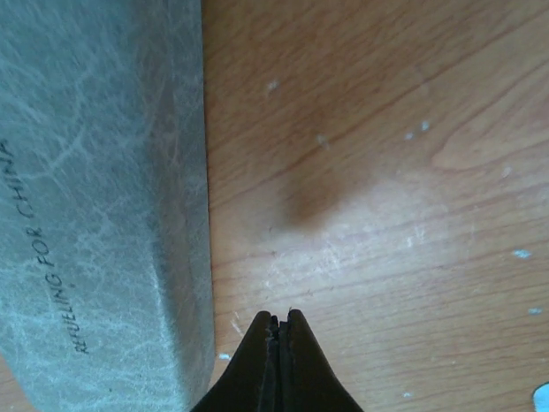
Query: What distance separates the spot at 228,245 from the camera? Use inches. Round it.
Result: 5 inches
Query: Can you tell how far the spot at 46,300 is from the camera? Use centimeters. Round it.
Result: 9 centimeters
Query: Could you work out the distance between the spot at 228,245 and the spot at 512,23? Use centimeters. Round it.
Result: 9 centimeters
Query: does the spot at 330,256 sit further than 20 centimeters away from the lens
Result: No
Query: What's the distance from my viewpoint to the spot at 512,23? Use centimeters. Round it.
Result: 7 centimeters
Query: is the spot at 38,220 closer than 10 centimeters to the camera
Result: Yes
